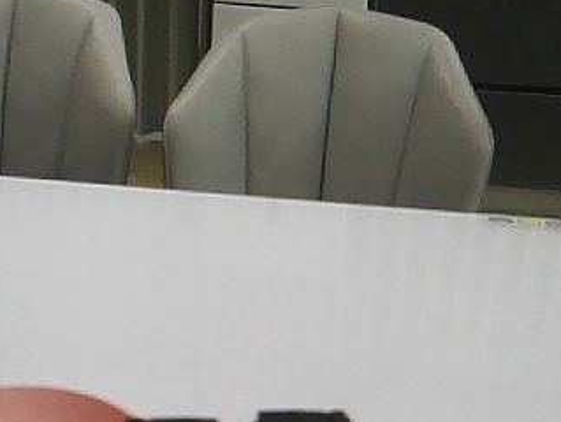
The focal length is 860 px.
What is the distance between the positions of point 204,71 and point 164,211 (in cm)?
49.1

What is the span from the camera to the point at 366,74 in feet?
4.41

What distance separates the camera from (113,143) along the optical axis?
4.265ft

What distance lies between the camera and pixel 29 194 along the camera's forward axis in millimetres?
885

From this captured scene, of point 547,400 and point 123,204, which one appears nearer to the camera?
point 547,400

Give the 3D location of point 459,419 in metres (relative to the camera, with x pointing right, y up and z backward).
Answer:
(0.107, -0.125, -0.526)

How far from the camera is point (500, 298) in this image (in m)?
0.71

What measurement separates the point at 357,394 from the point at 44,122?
3.214ft

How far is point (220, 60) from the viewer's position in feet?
4.30

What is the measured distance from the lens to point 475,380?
1.885 ft

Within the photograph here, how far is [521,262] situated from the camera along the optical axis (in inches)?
31.18

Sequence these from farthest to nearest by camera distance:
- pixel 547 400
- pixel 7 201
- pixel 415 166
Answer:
pixel 415 166
pixel 7 201
pixel 547 400

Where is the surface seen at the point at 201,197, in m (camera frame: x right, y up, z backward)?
(-0.084, 0.014, -0.911)

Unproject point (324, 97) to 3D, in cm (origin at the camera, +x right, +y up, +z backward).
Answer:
(6.8, 17.6, -136.5)

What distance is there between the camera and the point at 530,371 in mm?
594

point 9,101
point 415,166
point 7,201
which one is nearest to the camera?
point 7,201

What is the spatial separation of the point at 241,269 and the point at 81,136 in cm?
69.3

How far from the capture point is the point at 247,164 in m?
1.34

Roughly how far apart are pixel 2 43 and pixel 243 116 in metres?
0.43

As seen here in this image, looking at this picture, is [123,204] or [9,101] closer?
[123,204]

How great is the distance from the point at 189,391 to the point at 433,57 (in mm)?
896

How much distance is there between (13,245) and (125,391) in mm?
275

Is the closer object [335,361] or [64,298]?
[335,361]
